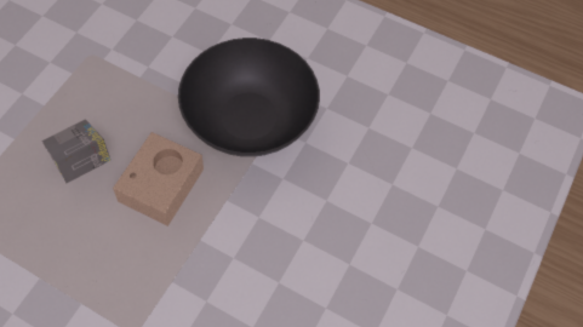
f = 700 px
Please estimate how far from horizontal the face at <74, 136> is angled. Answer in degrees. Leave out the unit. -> 36
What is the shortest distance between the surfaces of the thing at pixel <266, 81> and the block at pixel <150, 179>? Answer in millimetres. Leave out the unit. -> 13
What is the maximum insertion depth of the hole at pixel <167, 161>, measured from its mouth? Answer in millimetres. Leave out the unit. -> 17
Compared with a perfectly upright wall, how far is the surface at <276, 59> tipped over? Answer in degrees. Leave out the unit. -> 30
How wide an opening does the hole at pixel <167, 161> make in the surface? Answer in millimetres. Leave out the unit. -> 35
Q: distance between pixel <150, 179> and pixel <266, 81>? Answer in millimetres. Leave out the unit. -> 209
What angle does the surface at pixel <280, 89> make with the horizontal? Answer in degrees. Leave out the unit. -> 37
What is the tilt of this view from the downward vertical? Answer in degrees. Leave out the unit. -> 29
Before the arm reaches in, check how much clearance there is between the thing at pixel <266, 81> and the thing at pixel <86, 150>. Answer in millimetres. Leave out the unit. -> 95
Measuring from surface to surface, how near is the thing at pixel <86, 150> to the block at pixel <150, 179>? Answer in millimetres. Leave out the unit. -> 38
